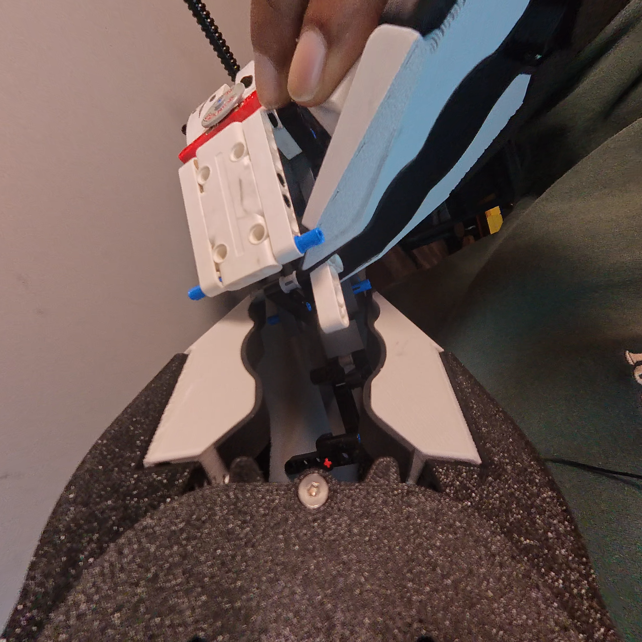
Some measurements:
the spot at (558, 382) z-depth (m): 0.16
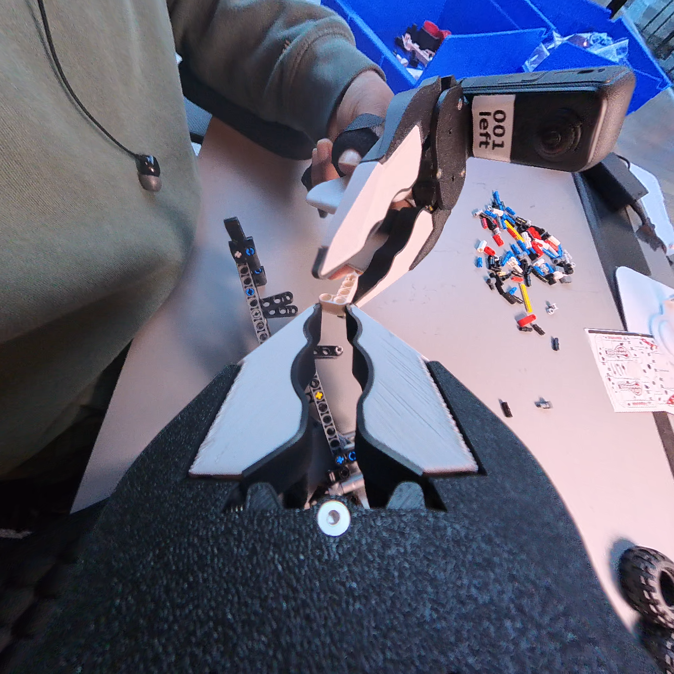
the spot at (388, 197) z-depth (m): 0.15
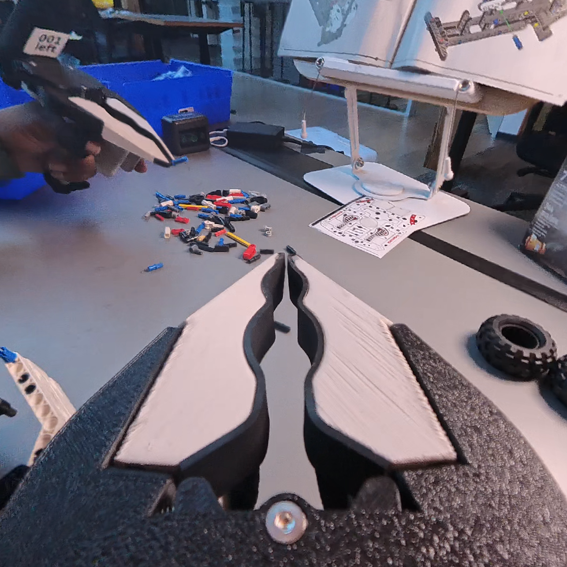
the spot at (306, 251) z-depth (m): 0.42
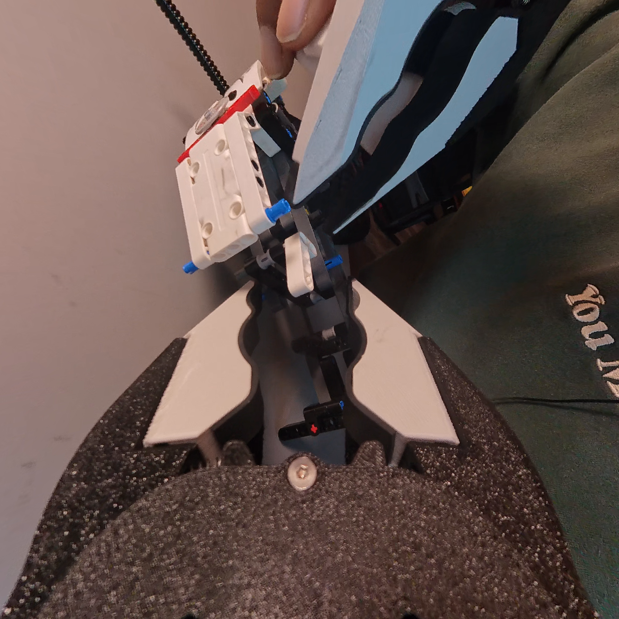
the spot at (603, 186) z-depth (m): 0.17
